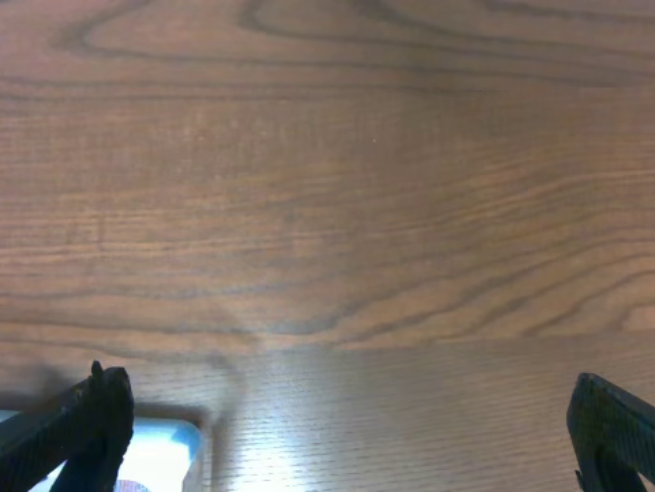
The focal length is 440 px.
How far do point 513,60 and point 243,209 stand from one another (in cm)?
24.1

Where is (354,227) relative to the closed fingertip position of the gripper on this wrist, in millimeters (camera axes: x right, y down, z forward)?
(16, -48, 240)

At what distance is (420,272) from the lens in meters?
0.33

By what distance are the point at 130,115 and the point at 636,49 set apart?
401mm

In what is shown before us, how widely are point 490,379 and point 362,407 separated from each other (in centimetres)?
9.9

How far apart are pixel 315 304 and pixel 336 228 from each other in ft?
0.19

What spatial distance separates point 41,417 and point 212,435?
0.28 m

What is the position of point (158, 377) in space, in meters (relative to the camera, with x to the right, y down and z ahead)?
(-0.123, 0.097, 0.331)

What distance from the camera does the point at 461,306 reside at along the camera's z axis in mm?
331

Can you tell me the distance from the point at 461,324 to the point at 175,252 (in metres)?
0.22

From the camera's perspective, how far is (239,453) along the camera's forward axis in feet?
1.07

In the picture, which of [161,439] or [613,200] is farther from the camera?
[613,200]

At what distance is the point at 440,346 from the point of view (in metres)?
0.33

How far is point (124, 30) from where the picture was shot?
34.4cm

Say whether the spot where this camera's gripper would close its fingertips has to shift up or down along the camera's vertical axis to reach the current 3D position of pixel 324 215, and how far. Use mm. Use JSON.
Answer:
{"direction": "up", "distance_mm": 58}

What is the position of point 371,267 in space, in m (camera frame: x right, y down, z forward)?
(0.034, 0.016, 0.333)

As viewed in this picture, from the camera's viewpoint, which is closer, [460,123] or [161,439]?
[161,439]

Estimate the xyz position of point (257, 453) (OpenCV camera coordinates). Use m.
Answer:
(-0.051, 0.152, 0.328)

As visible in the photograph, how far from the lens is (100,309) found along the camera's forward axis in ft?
1.10

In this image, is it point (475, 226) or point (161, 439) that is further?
point (475, 226)

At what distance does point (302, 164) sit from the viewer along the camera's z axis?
0.34 meters

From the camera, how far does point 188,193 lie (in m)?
0.34

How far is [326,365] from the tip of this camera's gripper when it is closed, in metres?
0.24

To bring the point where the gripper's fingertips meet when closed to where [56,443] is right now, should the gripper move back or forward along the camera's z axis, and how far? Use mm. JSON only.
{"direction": "back", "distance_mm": 20}

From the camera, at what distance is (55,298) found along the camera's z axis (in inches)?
13.18
